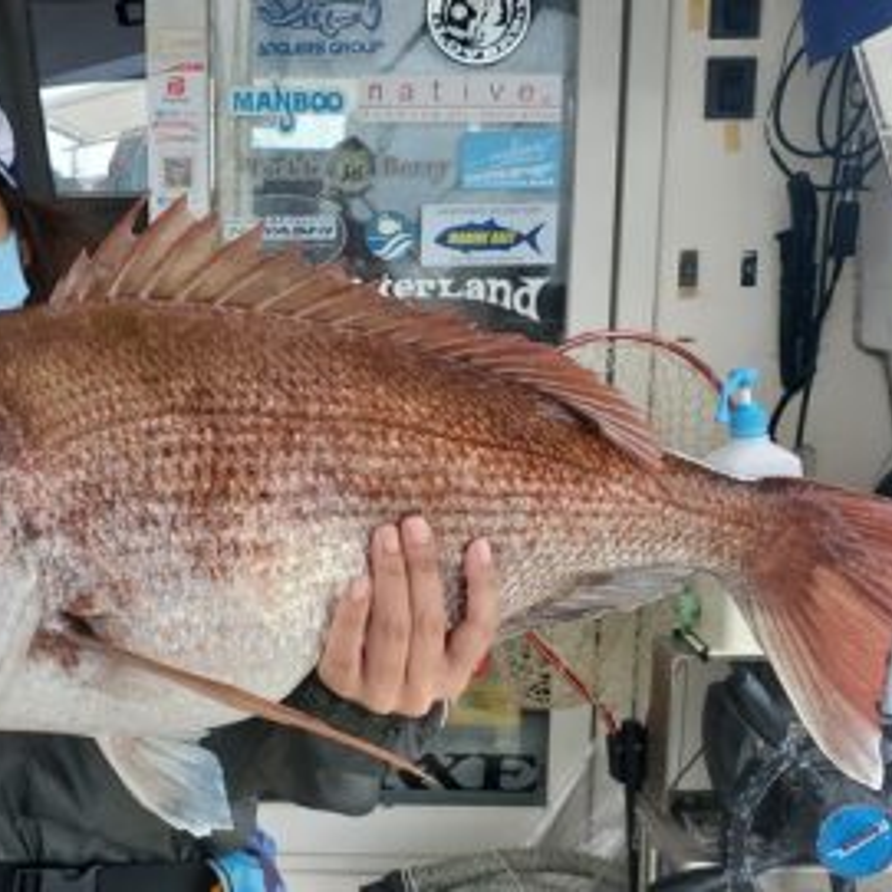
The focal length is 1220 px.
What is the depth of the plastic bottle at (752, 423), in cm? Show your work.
Edges: (751, 368), (751, 479)
Actual size ≈ 23.2 cm
Apparent size = 479 − 368 = 111 px
Depth = focal length × actual size / apparent size = 1220 × 23.2 / 111 = 255.0 cm
